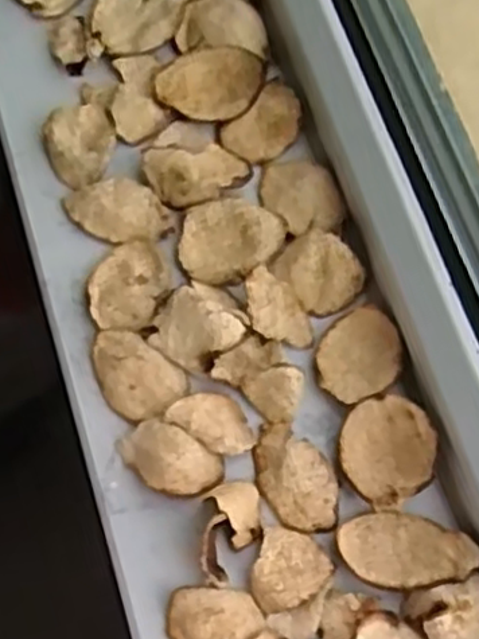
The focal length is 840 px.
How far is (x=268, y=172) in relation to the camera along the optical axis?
449 mm

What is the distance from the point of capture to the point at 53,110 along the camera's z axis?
17.94 inches

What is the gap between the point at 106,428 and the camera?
1.274 ft

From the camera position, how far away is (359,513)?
36.7 centimetres

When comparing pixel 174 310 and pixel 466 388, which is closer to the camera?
pixel 466 388

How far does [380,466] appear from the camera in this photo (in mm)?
378

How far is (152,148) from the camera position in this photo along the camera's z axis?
17.52 inches

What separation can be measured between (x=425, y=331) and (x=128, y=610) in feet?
0.599

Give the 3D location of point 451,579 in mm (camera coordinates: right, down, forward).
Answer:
(91, 111, 345)

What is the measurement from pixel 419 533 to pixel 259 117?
0.233 m

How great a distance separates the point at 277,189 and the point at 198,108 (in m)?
0.064

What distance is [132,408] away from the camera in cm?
38.8

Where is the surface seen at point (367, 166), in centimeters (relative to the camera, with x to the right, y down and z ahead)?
(6.4, -7.5, 42.8)

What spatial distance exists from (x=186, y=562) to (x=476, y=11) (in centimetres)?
35.5

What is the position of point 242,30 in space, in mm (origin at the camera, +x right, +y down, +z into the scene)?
(3, -154, 481)

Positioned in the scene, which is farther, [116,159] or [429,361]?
[116,159]

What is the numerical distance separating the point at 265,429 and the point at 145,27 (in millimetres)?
239

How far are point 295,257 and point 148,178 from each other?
8.5 cm

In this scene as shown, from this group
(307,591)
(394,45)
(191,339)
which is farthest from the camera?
(394,45)

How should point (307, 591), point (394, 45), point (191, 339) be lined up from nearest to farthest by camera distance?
point (307, 591)
point (191, 339)
point (394, 45)

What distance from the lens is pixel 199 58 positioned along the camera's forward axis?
0.475 m

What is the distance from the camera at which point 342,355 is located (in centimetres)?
40.3
